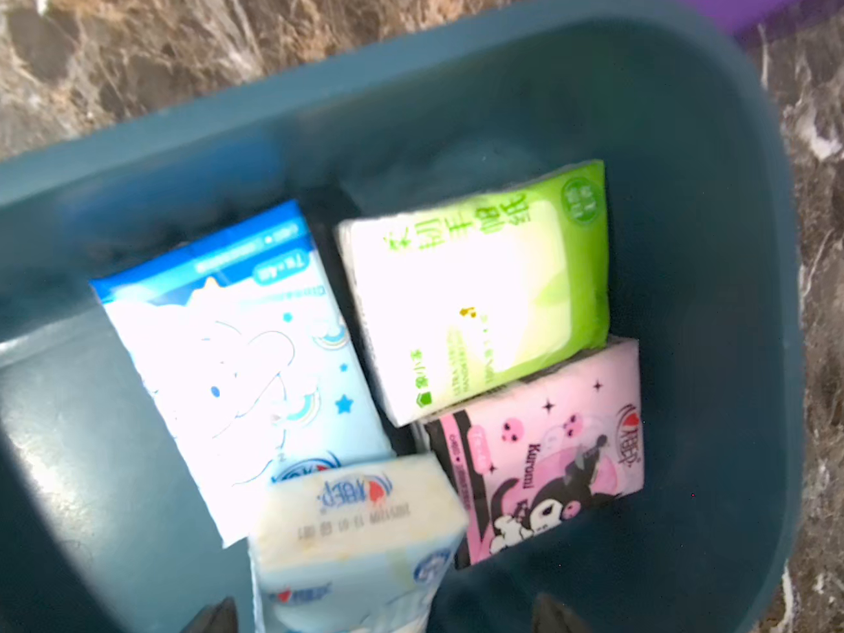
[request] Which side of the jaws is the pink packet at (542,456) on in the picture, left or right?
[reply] Right.
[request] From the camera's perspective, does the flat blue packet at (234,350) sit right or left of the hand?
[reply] Left.
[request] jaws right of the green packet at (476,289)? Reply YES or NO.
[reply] NO.
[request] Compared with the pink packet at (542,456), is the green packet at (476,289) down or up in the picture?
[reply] Up.
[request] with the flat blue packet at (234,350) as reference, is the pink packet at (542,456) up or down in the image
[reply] Down.
